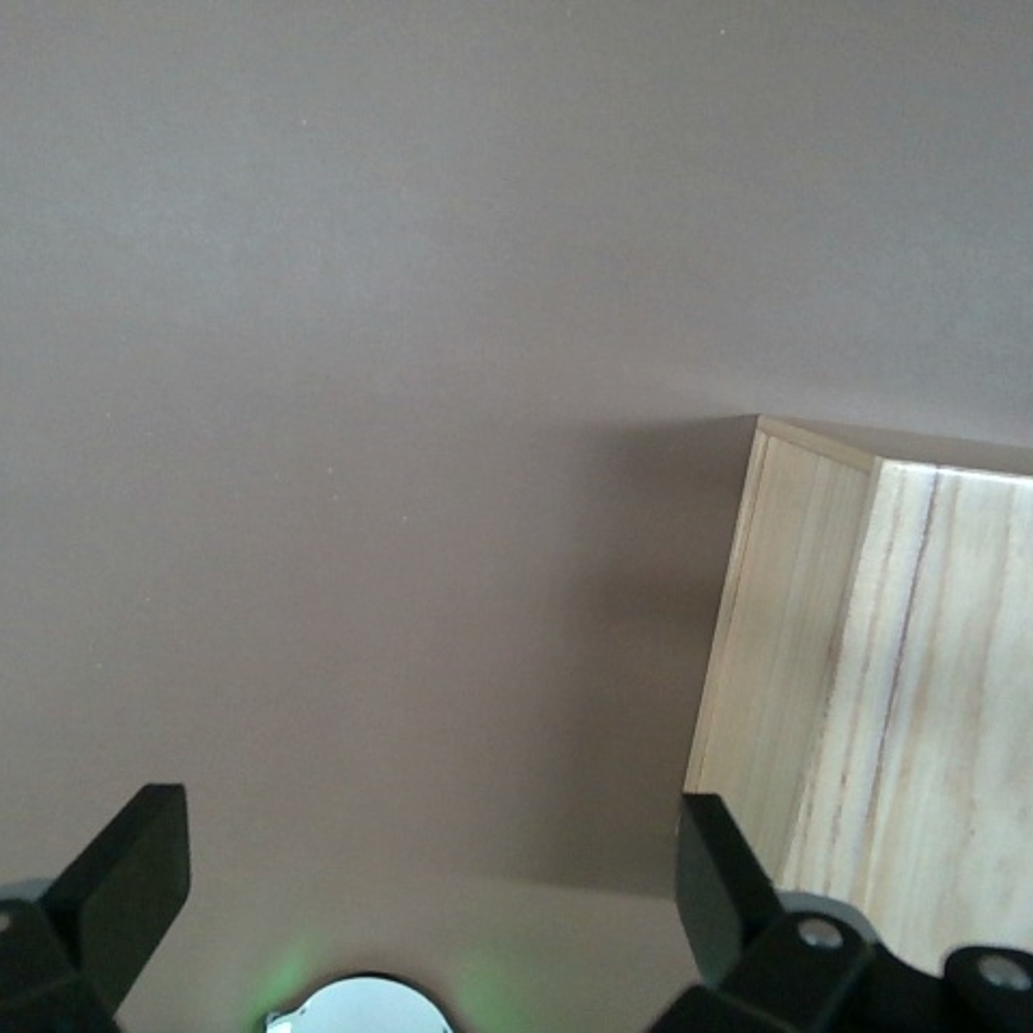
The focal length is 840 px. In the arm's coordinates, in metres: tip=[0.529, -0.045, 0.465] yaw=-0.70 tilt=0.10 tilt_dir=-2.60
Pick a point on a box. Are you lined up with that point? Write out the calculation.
Box: at (952, 687)
Going straight down, the gripper lands at: (493, 491)
Error right in the picture ≈ 0.242 m
Error up in the picture ≈ -0.076 m
Picture right, in the arm's axes = (cos(yaw), sin(yaw)) = (cos(-0.70), sin(-0.70)) = (0.765, -0.644)
Picture up, in the arm's axes = (-sin(yaw), cos(yaw)) = (0.644, 0.765)
Move = error right × picture right + error up × picture up = 0.242 × (0.765, -0.644) + (-0.076) × (0.644, 0.765) = (0.136, -0.214) m
Goal = tip + move = (0.529, -0.045) + (0.136, -0.214) = (0.665, -0.259) m
Length of the move = √(0.136² + (-0.214)²) = 0.254 m
Lined up (within 0.02 m)? 0.254 ≥ 0.02, so no
